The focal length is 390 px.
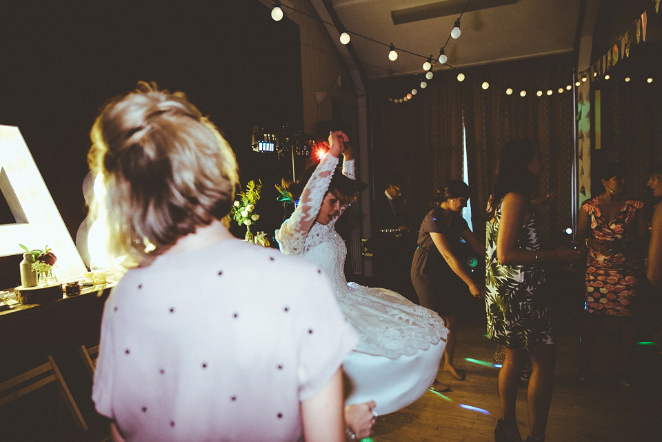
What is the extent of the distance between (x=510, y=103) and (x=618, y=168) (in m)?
5.19

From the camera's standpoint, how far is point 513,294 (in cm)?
222

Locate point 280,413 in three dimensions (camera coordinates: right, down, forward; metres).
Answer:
(-0.09, 0.36, 0.72)

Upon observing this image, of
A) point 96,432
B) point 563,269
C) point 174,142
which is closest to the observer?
point 174,142

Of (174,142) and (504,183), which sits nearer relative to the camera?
(174,142)

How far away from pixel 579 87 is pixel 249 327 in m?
8.14

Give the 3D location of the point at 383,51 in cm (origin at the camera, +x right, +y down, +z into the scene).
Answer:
(105, -337, 773)

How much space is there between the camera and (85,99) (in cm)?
283

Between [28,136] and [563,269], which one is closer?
[28,136]

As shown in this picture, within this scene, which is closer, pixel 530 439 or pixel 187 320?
pixel 187 320

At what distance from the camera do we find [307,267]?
0.71m

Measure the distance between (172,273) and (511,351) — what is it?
2.10 m

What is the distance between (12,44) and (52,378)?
6.80ft

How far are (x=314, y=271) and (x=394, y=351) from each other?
113 cm

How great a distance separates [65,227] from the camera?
2.71 m

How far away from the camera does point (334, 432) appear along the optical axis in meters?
0.71

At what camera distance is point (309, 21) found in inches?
264

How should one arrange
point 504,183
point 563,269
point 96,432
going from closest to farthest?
point 504,183 < point 96,432 < point 563,269

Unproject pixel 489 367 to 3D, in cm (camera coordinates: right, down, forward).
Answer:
(147, 136, 361)

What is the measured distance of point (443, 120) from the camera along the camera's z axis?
26.6 feet

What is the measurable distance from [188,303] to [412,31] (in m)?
7.58

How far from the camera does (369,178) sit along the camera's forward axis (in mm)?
8531

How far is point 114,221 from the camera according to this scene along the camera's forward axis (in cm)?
76
